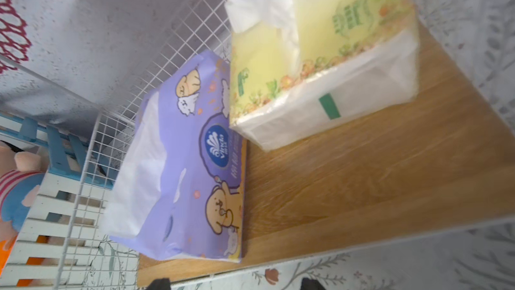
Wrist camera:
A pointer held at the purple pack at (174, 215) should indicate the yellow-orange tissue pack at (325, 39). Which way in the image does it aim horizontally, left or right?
right
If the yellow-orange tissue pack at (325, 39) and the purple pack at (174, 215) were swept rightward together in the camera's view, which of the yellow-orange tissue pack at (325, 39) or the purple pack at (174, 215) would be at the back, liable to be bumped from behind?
the purple pack
